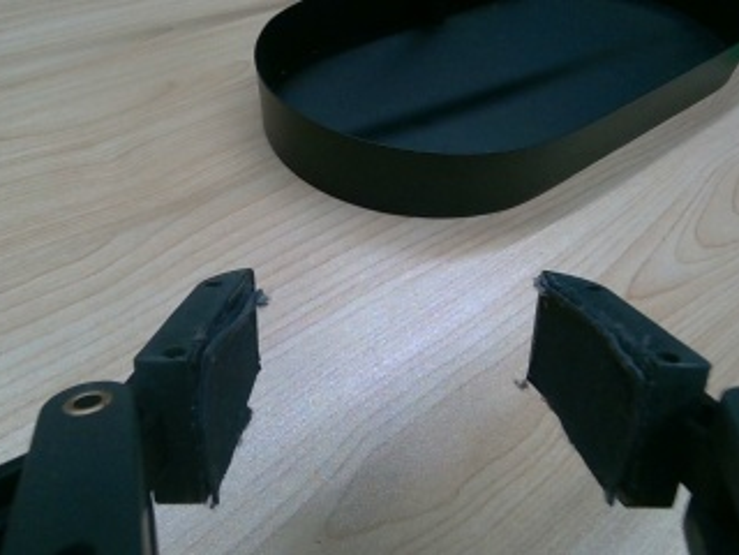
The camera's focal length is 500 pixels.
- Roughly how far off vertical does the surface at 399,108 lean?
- 89 deg.
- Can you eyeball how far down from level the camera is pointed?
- 50 deg.
